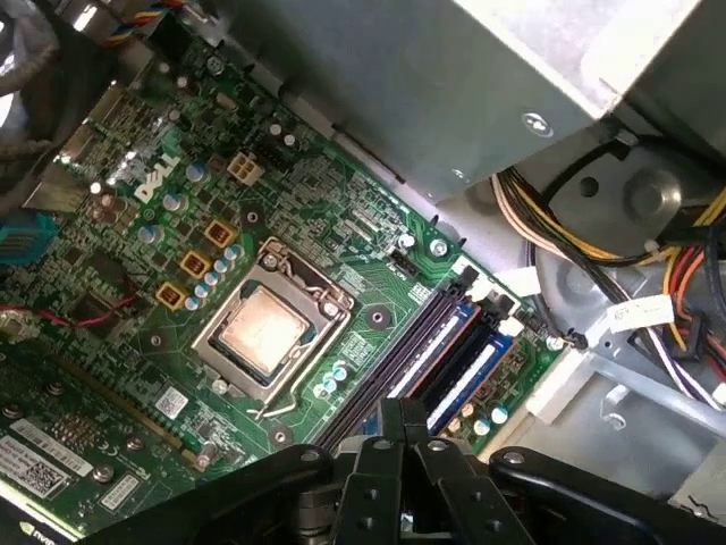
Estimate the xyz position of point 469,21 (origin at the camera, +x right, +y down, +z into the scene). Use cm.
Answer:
(1.6, -3.9, 6.8)

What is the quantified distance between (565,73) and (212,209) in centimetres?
17.4

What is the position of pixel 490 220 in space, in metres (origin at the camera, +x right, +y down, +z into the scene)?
(0.062, -0.028, 0.220)

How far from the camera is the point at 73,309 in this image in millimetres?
210

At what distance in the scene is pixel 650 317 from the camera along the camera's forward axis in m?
0.19

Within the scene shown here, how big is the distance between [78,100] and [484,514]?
171 mm

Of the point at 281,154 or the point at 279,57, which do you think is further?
the point at 281,154

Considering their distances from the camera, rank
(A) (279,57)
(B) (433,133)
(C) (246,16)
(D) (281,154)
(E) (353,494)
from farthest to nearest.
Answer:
(D) (281,154) > (A) (279,57) > (C) (246,16) > (B) (433,133) > (E) (353,494)

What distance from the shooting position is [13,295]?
21.1cm

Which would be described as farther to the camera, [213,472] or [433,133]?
[213,472]

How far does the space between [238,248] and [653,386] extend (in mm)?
183

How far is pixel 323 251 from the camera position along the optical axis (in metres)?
0.21

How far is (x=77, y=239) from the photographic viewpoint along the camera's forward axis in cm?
20.9

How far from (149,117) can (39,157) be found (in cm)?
6.3

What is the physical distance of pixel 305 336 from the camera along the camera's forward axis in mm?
209

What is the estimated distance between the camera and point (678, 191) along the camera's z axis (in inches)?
8.73

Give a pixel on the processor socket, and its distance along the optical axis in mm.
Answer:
[263,332], 207 mm

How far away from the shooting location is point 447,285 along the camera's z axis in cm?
21.2
